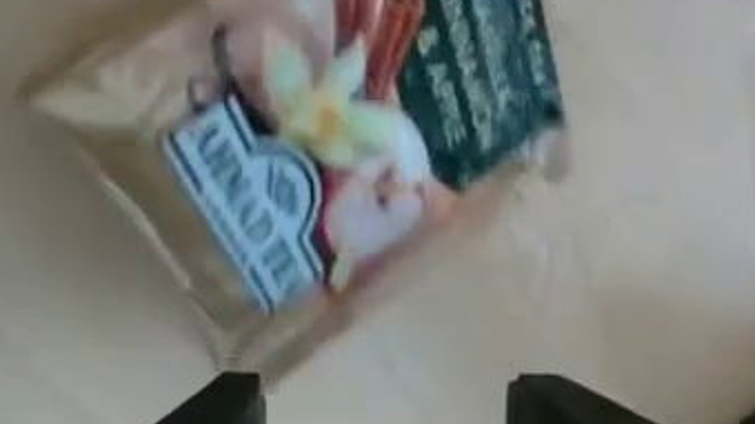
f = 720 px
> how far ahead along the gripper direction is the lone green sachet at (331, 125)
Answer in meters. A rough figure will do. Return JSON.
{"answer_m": 0.03}
